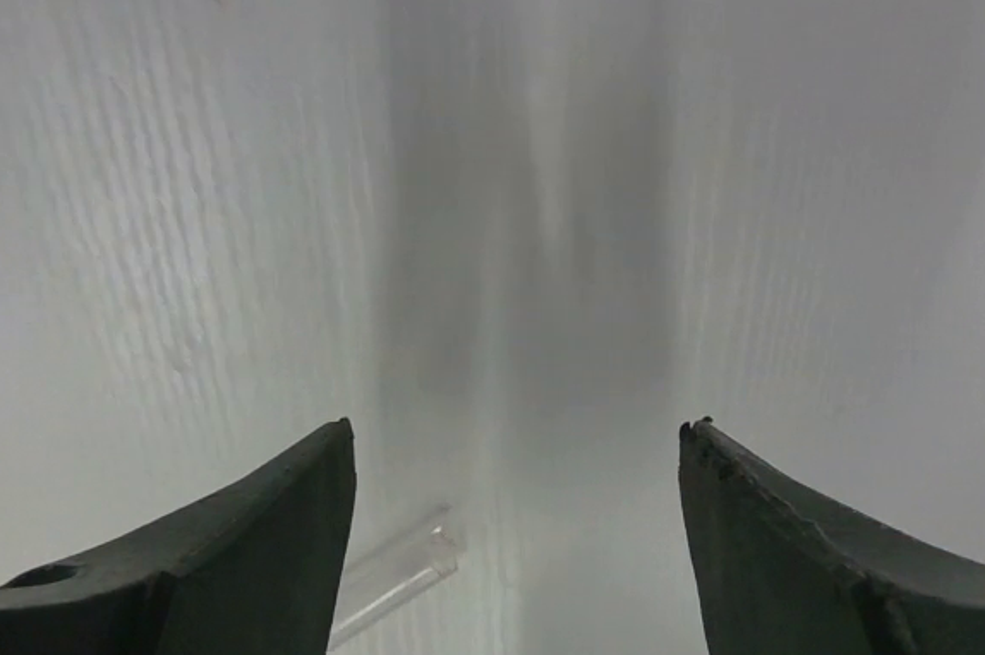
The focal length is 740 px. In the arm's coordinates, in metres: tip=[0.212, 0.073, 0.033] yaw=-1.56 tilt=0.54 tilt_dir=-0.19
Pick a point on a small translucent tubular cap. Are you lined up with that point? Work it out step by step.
Small translucent tubular cap: at (407, 564)
Where the gripper would land: (503, 386)
Error right in the image ≈ -0.026 m
Error up in the image ≈ -0.049 m
Image right, in the arm's axes = (cos(yaw), sin(yaw)) = (cos(-1.56), sin(-1.56)) = (0.011, -1.000)
Image up, in the arm's axes = (-sin(yaw), cos(yaw)) = (1.000, 0.011)
Move = error right × image right + error up × image up = -0.026 × (0.011, -1.000) + (-0.049) × (1.000, 0.011) = (-0.049, 0.025) m
Target = tip + move = (0.212, 0.073) + (-0.049, 0.025) = (0.163, 0.098) m
Distance to move = √((-0.049)² + 0.025²) = 0.055 m
Lined up (within 0.02 m)? 0.055 ≥ 0.02, so no
